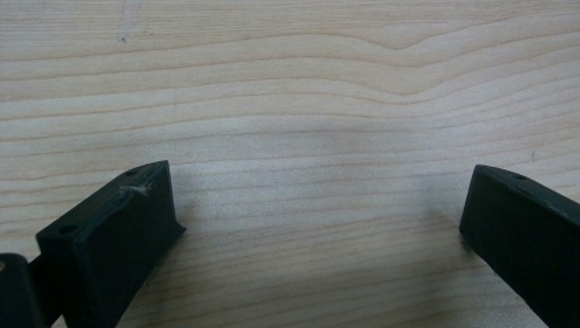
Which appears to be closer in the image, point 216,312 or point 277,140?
point 216,312

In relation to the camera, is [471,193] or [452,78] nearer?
[471,193]

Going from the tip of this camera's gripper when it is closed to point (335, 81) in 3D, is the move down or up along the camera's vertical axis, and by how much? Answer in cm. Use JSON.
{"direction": "up", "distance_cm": 4.1}

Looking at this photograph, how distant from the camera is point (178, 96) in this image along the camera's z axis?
11.8cm

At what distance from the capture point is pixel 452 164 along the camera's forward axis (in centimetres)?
10.6

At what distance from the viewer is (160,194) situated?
0.078 meters

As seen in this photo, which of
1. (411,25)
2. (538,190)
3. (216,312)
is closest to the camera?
(538,190)

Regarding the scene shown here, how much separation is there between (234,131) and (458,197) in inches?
3.25

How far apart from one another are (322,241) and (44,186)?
9.7cm

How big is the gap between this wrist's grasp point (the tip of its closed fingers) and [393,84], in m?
0.053

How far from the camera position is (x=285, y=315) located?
3.38 inches

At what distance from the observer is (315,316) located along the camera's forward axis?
86 mm

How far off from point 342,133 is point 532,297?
71 mm

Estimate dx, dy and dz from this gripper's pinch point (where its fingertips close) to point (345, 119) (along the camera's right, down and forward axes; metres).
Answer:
(0.012, -0.025, 0.000)

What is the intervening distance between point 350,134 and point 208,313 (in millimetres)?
76

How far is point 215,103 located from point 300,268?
0.070 meters

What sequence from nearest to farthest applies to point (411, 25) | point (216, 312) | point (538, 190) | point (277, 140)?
point (538, 190) → point (216, 312) → point (277, 140) → point (411, 25)

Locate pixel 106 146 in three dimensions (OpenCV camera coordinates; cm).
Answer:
(-6.8, -0.6, 10.9)

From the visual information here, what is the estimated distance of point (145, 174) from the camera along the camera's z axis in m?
0.076

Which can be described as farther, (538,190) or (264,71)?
(264,71)

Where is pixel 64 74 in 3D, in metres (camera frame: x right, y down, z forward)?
(-0.094, -0.037, 0.123)

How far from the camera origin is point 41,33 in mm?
132

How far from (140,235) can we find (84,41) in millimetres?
109

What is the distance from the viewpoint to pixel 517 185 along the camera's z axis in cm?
6.6

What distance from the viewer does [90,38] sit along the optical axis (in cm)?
13.1

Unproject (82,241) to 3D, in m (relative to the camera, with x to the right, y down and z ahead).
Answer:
(-0.038, 0.014, 0.054)

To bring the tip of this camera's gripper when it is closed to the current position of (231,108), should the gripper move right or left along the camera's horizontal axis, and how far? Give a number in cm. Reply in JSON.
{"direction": "left", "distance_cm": 3.2}
